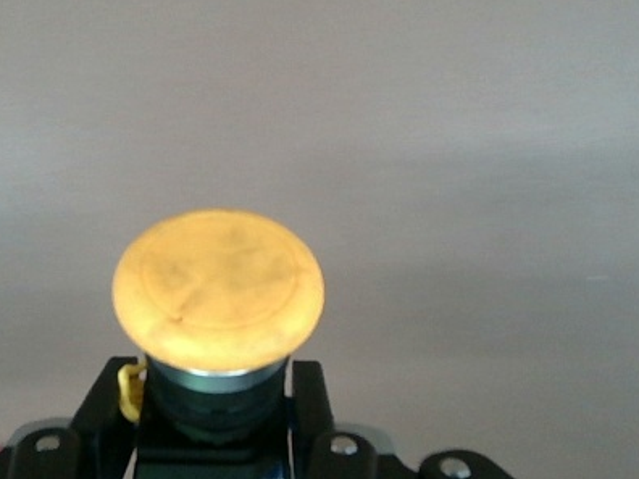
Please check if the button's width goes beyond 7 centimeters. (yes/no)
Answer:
no
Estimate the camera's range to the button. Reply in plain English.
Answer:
10.8 centimeters or so.
